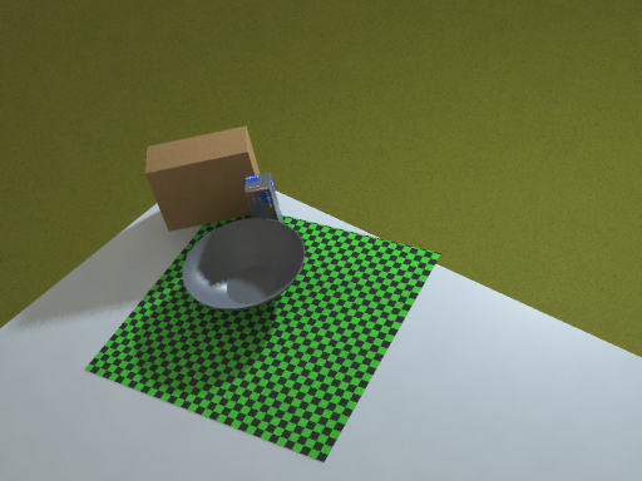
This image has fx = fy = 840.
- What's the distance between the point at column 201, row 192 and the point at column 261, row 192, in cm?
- 11.7 cm.
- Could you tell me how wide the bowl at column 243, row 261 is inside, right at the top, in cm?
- 17.1 cm.
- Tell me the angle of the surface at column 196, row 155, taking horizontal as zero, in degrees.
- 1 deg.
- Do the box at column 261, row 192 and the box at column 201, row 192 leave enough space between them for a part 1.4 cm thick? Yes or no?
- Yes.
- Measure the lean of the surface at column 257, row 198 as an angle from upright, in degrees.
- 0 deg.
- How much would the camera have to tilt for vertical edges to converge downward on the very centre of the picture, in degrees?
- 47 deg.
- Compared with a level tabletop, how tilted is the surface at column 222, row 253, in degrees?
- 42 deg.
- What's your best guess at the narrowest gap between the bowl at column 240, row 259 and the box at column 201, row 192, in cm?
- 6.8 cm.
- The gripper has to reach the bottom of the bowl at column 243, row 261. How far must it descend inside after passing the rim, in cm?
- 4.9 cm.
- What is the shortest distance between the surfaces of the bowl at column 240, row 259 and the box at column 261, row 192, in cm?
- 0.9 cm.
